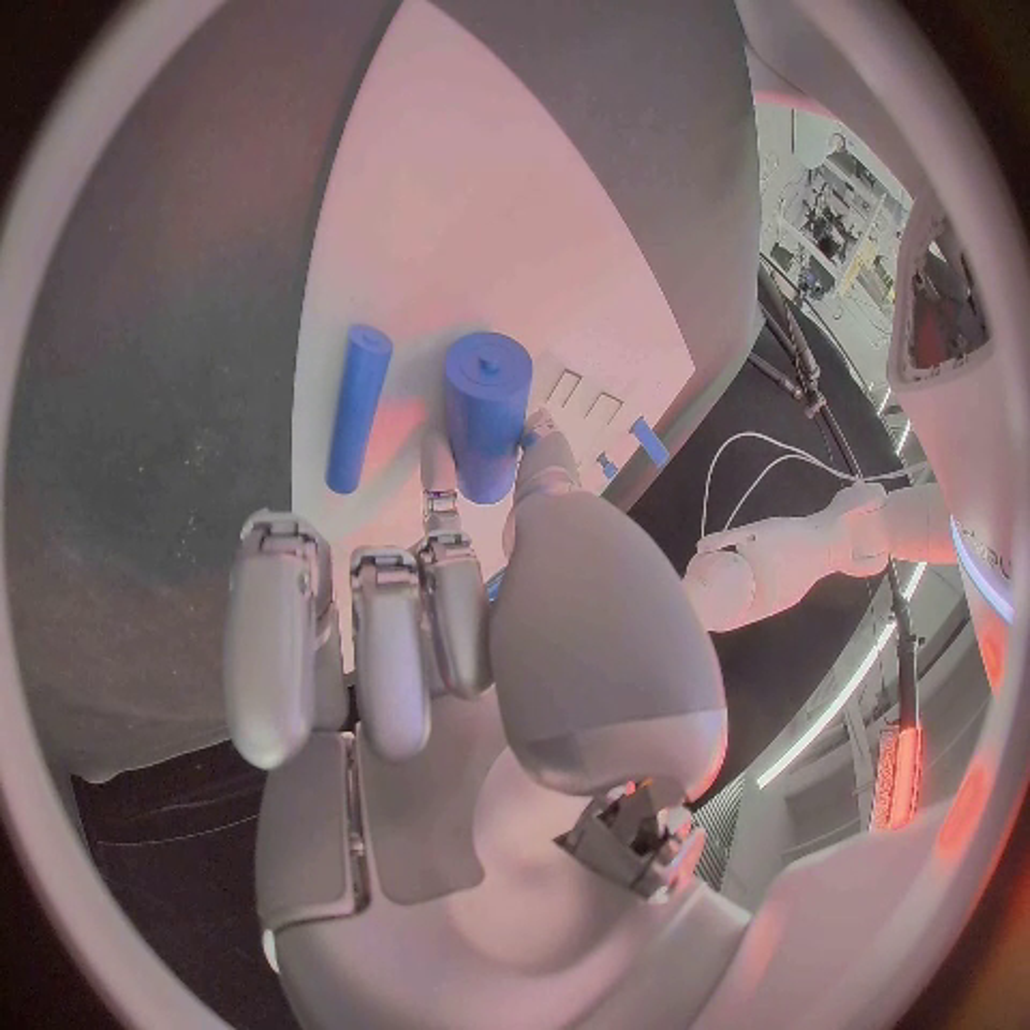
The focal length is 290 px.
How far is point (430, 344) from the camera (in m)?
0.100
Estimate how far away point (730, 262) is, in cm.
18.5
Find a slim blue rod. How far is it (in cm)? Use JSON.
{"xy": [357, 404], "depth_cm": 8.2}
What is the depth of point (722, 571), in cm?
30.2
